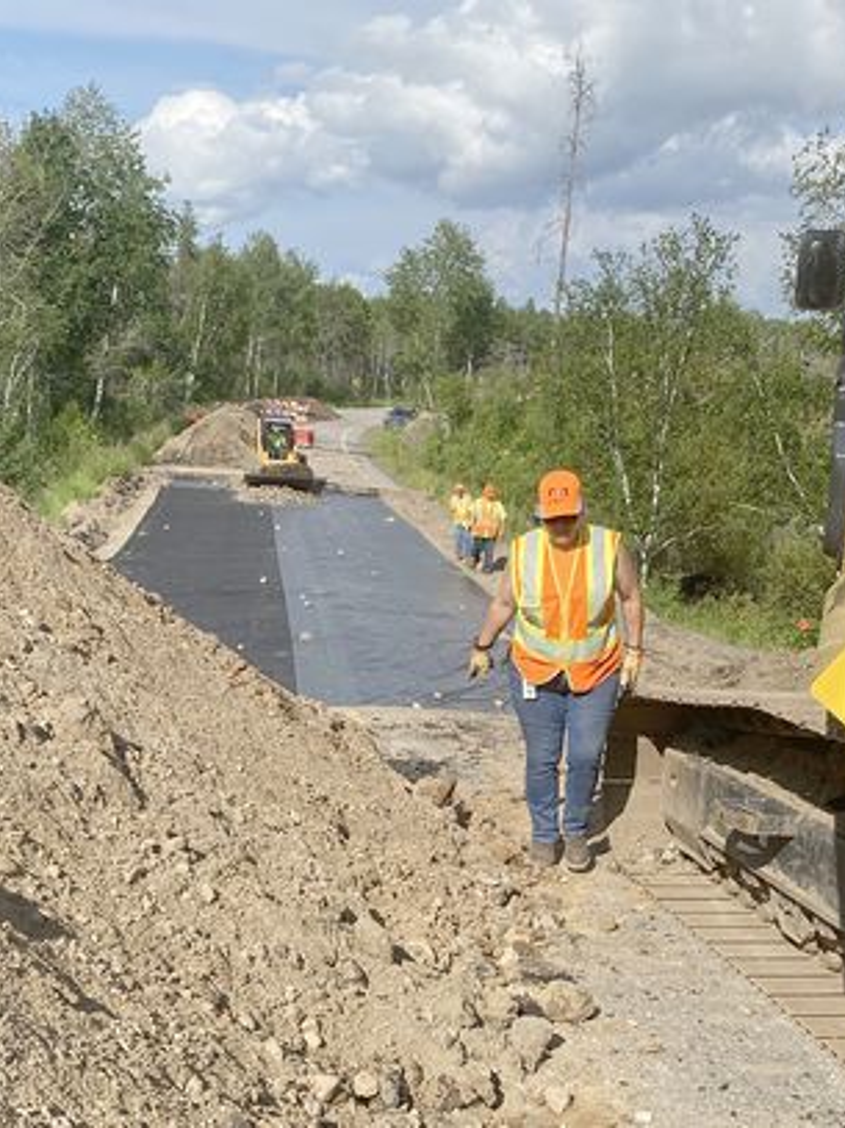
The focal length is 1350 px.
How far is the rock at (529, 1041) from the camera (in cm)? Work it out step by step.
Opposite edges: (532, 1016), (532, 1073)
Real span ≈ 17.5 cm
Span in the image = 1073 − 1016 = 57 px
Distance = focal length × real span / span in the image = 1350 × 17.5 / 57 = 414.5 cm
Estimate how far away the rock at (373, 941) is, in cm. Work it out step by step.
Opposite edges: (357, 913), (392, 963)
Real span ≈ 20.1 cm
Span in the image = √((392 − 357)² + (963 − 913)²) = 61 px
Distance = focal length × real span / span in the image = 1350 × 20.1 / 61 = 444.8 cm
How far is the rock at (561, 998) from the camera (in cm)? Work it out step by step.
Opposite edges: (535, 1002), (595, 1002)
Real span ≈ 19.9 cm
Span in the image = 595 − 535 = 60 px
Distance = focal length × real span / span in the image = 1350 × 19.9 / 60 = 447.7 cm
